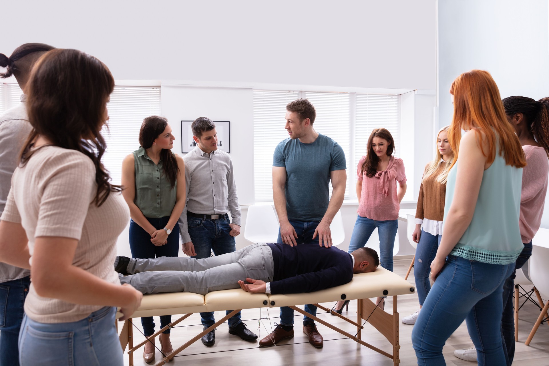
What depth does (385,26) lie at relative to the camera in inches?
161

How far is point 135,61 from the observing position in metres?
3.73

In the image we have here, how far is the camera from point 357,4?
156 inches

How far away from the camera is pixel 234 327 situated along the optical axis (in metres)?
2.60

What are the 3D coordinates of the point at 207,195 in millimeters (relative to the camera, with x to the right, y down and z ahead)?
(-484, 92, 2551)

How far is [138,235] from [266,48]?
2.55m

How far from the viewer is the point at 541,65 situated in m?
3.13

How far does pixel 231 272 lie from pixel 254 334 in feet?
2.58

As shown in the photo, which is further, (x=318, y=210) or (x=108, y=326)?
(x=318, y=210)

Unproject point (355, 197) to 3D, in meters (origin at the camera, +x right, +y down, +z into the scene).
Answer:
(1.12, 0.20, 4.91)

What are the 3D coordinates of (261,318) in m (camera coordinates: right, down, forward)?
(-0.11, 1.08, 2.81)

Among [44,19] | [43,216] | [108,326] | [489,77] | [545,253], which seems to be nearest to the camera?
[43,216]

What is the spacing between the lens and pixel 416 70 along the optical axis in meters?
4.39

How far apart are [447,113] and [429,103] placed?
520mm

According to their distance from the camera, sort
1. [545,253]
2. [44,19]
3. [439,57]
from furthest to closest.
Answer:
1. [439,57]
2. [44,19]
3. [545,253]

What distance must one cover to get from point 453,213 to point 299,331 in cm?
176

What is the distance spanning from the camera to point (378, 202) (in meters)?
2.99

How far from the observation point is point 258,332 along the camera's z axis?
2.67m

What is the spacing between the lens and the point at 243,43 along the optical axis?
3852 mm

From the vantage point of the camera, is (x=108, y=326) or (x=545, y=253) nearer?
(x=108, y=326)

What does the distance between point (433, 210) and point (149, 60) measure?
314 cm

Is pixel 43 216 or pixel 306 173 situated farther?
pixel 306 173

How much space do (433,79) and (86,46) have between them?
401 centimetres
